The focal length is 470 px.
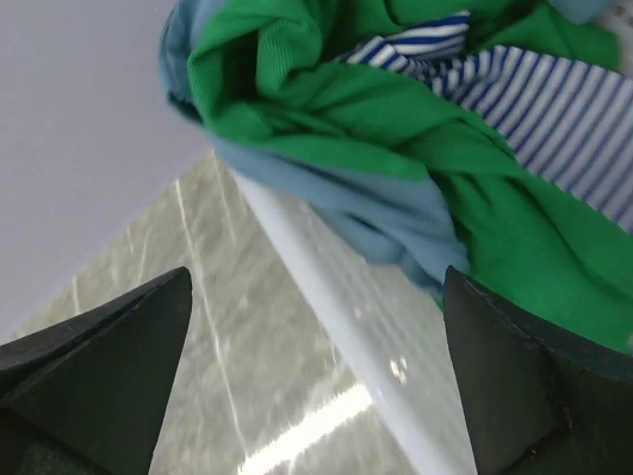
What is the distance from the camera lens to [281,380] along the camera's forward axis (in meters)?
0.36

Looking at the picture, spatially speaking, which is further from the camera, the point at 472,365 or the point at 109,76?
the point at 109,76

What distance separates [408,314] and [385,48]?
15.5cm

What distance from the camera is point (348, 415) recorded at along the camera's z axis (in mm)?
336

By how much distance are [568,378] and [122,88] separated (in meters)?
0.32

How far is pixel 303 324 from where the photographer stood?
0.36 meters

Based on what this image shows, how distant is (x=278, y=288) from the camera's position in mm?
371

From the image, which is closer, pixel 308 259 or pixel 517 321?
pixel 517 321

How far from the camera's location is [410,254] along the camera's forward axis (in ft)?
0.88

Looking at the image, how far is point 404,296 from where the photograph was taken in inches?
11.51

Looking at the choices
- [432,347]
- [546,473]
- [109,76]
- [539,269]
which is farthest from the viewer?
[109,76]

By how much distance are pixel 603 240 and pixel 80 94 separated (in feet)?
1.04

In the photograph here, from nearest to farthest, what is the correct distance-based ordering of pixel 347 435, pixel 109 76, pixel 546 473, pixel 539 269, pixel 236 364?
pixel 546 473 < pixel 539 269 < pixel 109 76 < pixel 347 435 < pixel 236 364

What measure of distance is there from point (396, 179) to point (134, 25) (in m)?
0.18

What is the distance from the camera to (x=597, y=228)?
221mm

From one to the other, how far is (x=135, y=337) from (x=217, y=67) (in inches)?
5.70

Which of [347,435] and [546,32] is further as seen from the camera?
[347,435]

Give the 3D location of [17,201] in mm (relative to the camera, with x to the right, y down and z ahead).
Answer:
(-222, -27, 352)

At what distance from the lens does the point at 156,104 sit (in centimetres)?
34.4

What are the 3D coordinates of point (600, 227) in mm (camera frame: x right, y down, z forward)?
(138, -5, 221)

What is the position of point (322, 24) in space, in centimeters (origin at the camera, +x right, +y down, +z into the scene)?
(0.3, -11.7, 25.4)

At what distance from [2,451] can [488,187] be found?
232 millimetres

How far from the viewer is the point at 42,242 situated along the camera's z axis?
15.99 inches
